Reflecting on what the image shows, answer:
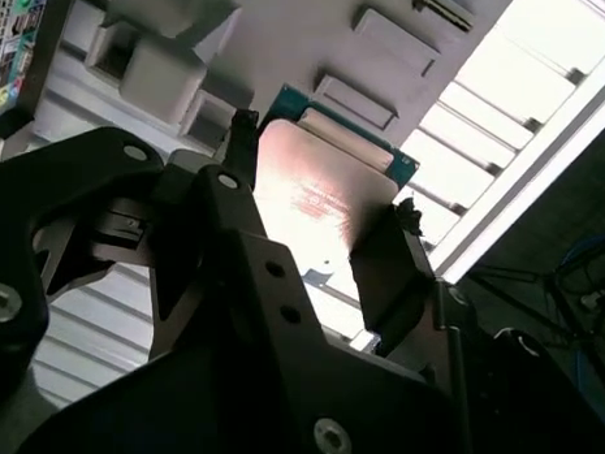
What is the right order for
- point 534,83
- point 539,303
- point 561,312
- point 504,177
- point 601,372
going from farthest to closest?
point 539,303, point 561,312, point 601,372, point 504,177, point 534,83

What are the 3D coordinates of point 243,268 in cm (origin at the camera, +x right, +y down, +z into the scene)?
(-0.9, 0.7, 8.2)

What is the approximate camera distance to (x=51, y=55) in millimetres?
335

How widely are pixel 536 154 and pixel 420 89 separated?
101 millimetres

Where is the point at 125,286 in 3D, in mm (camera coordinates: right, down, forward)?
(-159, 54, 456)

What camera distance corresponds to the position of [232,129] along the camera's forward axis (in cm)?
13.6

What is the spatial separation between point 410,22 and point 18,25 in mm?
241

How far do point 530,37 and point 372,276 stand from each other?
0.872 ft

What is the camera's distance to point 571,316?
120.3 cm

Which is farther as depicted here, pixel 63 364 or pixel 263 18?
pixel 63 364

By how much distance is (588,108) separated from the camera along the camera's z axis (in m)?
0.358

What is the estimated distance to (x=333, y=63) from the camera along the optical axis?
1.121 ft

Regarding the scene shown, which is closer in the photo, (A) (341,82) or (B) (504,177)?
(A) (341,82)

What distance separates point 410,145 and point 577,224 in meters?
1.171

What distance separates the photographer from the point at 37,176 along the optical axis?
0.086 metres

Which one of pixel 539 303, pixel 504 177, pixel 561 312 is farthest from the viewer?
pixel 539 303

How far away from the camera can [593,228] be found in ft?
4.471

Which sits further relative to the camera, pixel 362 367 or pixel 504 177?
pixel 504 177

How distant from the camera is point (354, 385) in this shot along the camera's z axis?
7.5 centimetres

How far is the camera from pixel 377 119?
350mm

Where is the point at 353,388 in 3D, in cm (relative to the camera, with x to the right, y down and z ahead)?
(0.7, 2.3, 7.4)

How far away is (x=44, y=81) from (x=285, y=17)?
17.1 centimetres

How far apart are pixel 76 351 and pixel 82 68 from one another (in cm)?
28.5
